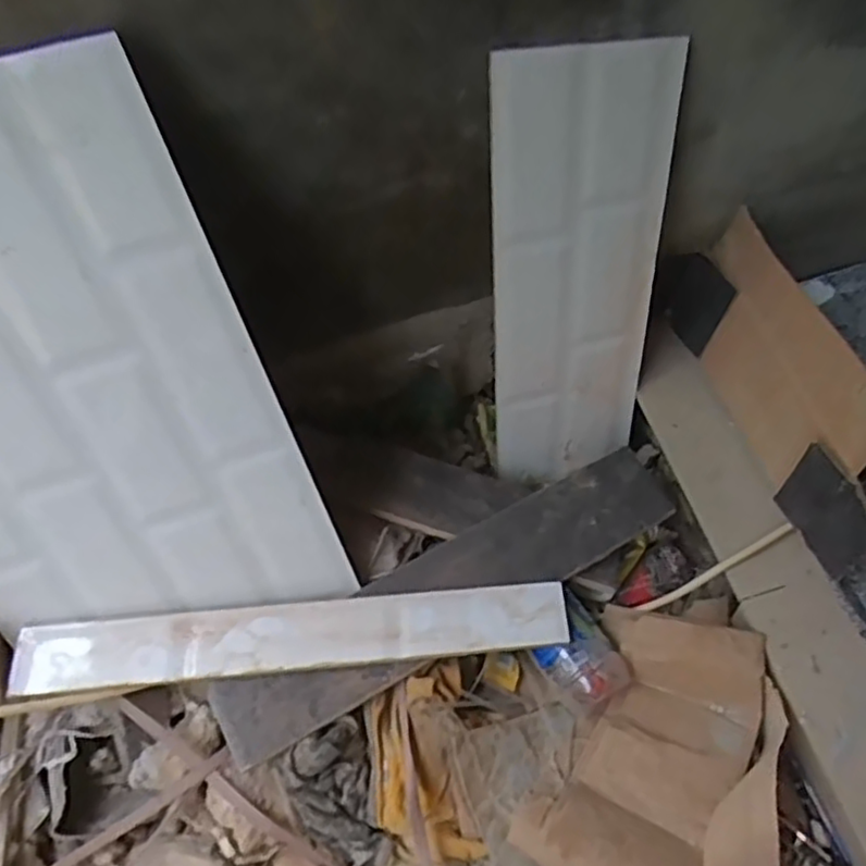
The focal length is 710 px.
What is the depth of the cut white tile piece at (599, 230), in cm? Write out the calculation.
Edge pixels: (588, 44), (588, 463)
Physical size ~ 34.6 cm
Size in the image = 463 - 44 = 419 px
Distance = focal length * physical size / size in the image = 710 * 34.6 / 419 = 58.6 cm
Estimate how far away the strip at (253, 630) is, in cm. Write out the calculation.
Edge pixels: (11, 661), (564, 609)
Physical size ~ 41.8 cm
Size in the image = sqrt((564 - 11)**2 + (661 - 609)**2) = 555 px
Distance = focal length * physical size / size in the image = 710 * 41.8 / 555 = 53.5 cm
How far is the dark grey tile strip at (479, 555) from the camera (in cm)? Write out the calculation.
Edge pixels: (221, 733), (650, 472)
Physical size ~ 40.4 cm
Size in the image = sqrt((650 - 221)**2 + (733 - 472)**2) = 502 px
Distance = focal length * physical size / size in the image = 710 * 40.4 / 502 = 57.1 cm
